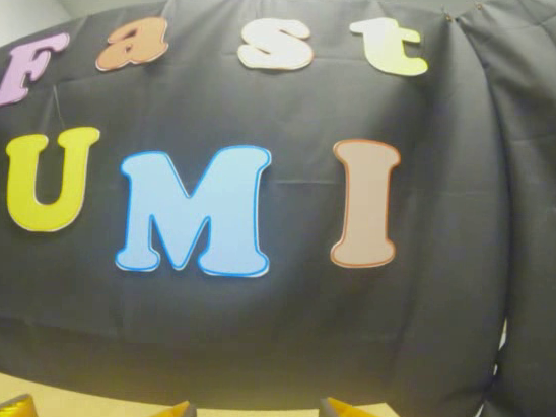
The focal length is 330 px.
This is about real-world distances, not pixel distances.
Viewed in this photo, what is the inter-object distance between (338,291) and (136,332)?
458 millimetres

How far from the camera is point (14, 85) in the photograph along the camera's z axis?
796 mm

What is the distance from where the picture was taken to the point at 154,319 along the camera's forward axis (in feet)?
2.081

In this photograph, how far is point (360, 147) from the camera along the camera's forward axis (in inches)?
28.41

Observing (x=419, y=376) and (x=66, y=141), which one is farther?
(x=66, y=141)

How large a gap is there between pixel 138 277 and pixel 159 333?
0.148m

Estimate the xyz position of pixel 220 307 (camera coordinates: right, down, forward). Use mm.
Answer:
(-119, 233, 642)

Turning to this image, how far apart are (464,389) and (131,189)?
36.56 inches

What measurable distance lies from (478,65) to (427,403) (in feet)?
3.395

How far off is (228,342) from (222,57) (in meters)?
0.820

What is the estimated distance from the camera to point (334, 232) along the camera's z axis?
2.249ft

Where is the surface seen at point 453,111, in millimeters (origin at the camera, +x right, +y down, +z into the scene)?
(450, -305, 730)

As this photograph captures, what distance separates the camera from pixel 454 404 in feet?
1.784

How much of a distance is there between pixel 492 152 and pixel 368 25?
56.3 cm

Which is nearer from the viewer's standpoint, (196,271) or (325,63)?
(196,271)

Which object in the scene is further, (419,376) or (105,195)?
(105,195)

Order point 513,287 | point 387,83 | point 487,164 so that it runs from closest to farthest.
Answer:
point 513,287, point 487,164, point 387,83

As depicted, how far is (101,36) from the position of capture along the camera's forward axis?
2.782 ft

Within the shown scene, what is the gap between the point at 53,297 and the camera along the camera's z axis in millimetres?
627

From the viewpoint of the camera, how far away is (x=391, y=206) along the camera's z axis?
701 mm

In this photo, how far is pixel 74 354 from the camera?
599 mm

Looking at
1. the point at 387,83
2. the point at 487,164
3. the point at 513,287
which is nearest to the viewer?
the point at 513,287

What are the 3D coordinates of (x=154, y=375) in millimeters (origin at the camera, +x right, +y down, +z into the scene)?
(-277, 418, 605)
